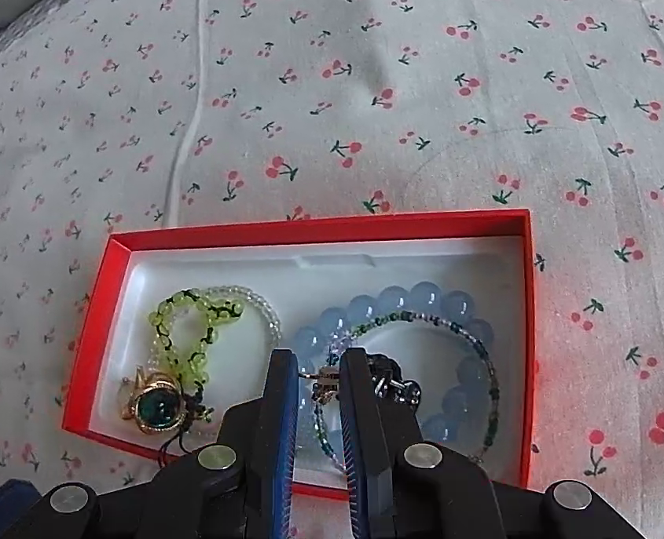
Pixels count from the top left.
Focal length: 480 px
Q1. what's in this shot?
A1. A gripper reaches over a red-rimmed box with a white interior holding several beaded bracelets and other jewellery, on a white cloth with a cherry print.

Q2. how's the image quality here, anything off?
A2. The light is fairly even and the scene is readable, but fine detail looks soft.

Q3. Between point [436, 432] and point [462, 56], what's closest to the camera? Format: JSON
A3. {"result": "point [436, 432]"}

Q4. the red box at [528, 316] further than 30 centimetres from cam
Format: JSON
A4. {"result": false}

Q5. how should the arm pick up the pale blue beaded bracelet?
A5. Gently, without snagging the other strands.

